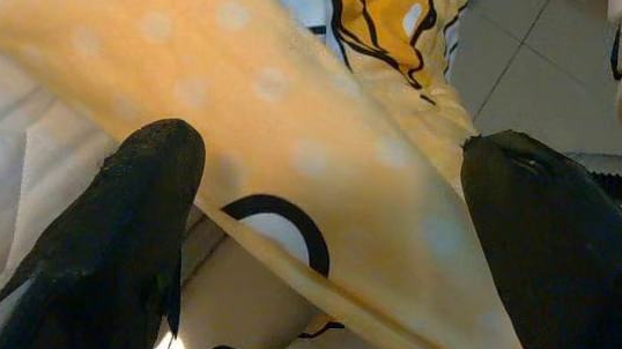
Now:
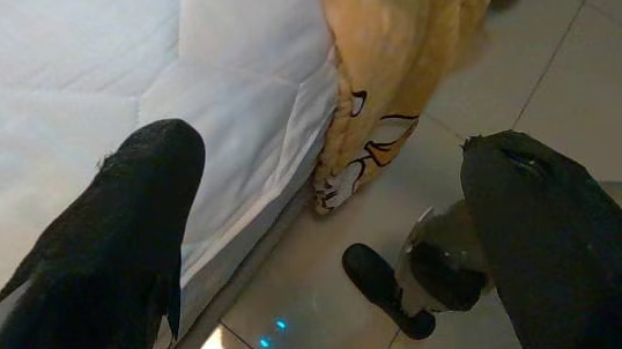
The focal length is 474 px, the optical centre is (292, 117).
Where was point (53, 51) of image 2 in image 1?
out of view
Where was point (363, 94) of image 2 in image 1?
hidden
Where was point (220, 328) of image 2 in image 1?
out of view
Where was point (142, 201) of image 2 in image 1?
on the gripper
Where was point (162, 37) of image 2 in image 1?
out of view
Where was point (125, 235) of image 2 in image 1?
on the gripper
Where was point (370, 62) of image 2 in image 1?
hidden
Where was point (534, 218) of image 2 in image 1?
on the gripper
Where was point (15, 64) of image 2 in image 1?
out of view
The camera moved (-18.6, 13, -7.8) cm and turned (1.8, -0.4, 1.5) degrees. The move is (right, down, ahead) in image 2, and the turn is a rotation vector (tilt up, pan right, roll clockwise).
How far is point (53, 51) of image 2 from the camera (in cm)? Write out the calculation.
Match in image 1: out of view, so can't triangulate
Depth by eye ≈ 25.6 cm
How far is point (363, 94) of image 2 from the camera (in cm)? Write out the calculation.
Match in image 1: hidden, so can't triangulate
Depth by eye ≈ 37.9 cm
